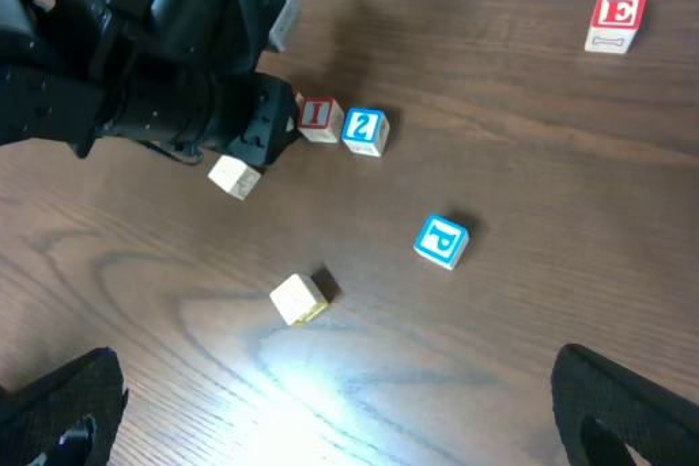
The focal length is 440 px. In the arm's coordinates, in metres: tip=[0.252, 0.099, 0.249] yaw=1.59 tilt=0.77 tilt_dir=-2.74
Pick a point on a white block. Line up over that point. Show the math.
White block: pixel (299, 300)
Spot straight below the gripper: (449, 355)
Error right in the picture ≈ -0.110 m
Error up in the picture ≈ 0.041 m
Picture right, in the arm's axes = (cos(yaw), sin(yaw)) = (cos(1.59), sin(1.59)) = (-0.019, 1.000)
Picture up, in the arm's axes = (-sin(yaw), cos(yaw)) = (-1.000, -0.019)
Move = error right × picture right + error up × picture up = -0.110 × (-0.019, 1.000) + 0.041 × (-1.000, -0.019) = (-0.039, -0.111) m
New position = tip + move = (0.252, 0.099) + (-0.039, -0.111) = (0.213, -0.012) m
Distance to move = √((-0.039)² + (-0.111)²) = 0.118 m
Already lined up (within 0.02 m)? 0.118 ≥ 0.02, so no
